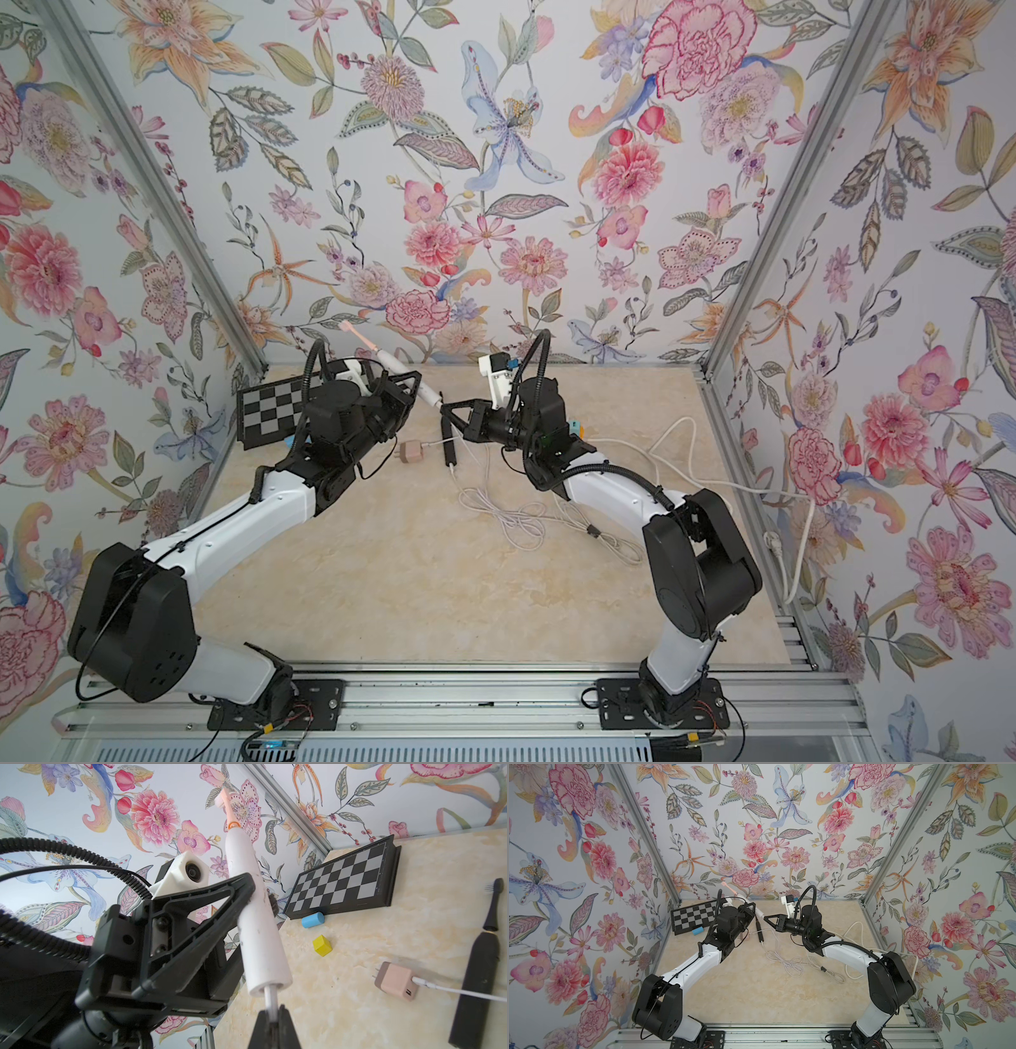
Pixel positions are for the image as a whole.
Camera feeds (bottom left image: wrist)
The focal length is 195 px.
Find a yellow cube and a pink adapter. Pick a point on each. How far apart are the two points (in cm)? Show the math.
Yellow cube: pixel (322, 945), depth: about 43.1 cm
Pink adapter: pixel (396, 982), depth: about 28.1 cm
Offset in the image plane: about 7.4 cm
Depth offset = 43.1 - 28.1 = 15.0 cm
Straight-line distance = sqrt(offset in the image plane^2 + depth offset^2) = sqrt(7.4^2 + 15.0^2) = 16.7 cm
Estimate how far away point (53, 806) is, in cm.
46.4
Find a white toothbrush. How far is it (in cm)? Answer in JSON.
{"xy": [259, 931], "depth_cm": 10.7}
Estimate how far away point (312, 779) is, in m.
0.515
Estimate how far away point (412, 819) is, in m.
0.425
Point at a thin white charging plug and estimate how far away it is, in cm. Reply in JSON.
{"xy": [269, 995], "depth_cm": 9.2}
